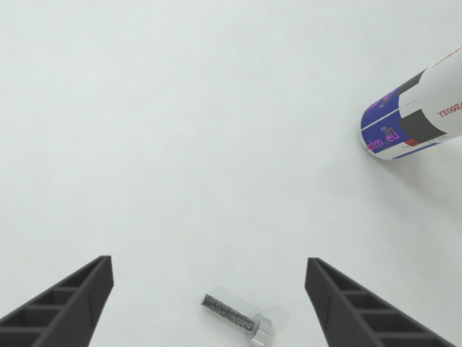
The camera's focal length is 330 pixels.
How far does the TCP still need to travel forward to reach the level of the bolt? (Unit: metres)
0.096 m
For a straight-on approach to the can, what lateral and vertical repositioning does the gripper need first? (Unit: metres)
right by 0.143 m, up by 0.050 m
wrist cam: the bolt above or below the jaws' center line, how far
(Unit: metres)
down by 0.106 m
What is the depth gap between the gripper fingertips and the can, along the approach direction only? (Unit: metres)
0.126 m
